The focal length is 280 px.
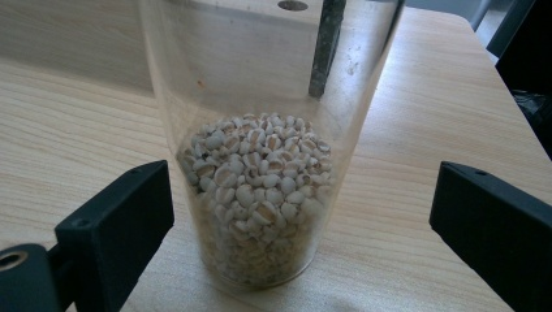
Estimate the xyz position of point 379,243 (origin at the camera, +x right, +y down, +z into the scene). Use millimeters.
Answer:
(55, 46, 147)

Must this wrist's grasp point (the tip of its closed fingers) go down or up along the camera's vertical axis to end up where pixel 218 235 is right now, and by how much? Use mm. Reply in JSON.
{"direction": "down", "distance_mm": 21}

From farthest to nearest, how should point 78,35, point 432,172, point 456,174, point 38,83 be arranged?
point 78,35
point 38,83
point 432,172
point 456,174

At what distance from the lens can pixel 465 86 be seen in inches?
10.75

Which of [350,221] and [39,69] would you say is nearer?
[350,221]

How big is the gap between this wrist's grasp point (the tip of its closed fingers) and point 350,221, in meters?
0.061

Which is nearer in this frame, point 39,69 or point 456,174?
point 456,174

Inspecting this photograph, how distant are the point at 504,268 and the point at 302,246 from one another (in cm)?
6.2

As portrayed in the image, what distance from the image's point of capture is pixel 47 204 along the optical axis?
150 millimetres

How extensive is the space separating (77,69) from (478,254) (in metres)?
0.306

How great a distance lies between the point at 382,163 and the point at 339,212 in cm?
5.4

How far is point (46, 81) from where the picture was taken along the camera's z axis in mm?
232

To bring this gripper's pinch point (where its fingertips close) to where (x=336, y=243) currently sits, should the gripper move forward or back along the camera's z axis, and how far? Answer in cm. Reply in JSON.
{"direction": "forward", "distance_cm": 3.3}

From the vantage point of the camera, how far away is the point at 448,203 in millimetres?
89

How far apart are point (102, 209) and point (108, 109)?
17.7 centimetres

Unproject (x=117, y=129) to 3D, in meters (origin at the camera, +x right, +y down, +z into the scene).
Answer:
(-0.109, -0.019, 0.196)

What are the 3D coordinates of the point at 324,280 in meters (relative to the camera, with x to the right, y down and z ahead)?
(0.023, 0.058, 0.132)

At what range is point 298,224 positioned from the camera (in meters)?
0.097

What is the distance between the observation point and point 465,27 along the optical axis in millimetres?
391

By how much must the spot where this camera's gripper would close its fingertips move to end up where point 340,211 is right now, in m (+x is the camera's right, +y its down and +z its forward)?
(0.028, 0.023, 0.048)

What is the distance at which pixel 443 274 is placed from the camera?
5.40 inches

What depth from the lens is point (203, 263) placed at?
0.438 feet

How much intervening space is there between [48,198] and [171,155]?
68 millimetres

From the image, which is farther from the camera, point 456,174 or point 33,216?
point 33,216

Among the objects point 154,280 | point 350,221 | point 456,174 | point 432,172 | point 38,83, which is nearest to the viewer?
point 456,174

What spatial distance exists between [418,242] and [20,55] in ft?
1.174

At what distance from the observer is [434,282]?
0.440 feet
